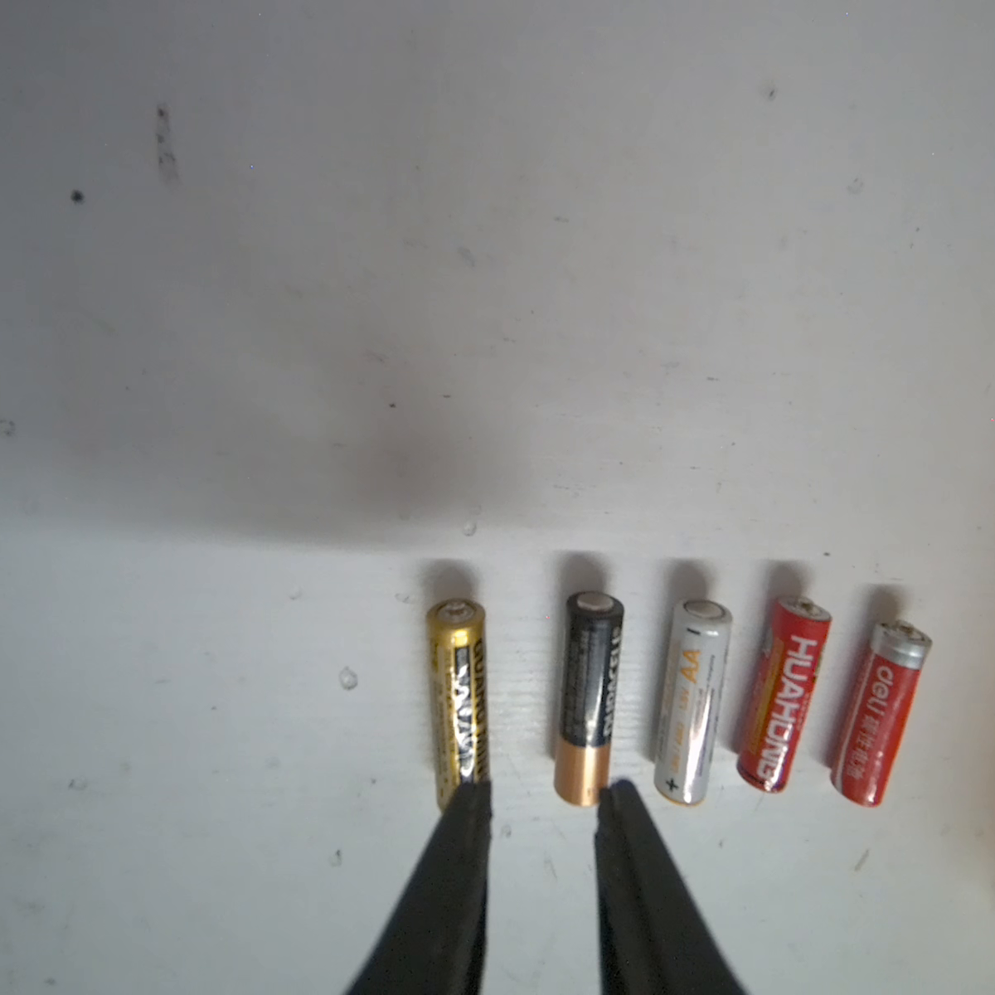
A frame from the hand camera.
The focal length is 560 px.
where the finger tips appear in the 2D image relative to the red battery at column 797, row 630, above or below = below
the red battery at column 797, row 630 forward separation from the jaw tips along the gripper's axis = 46 millimetres
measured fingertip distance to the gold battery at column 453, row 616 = 43 millimetres
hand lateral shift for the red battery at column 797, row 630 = 61 millimetres right
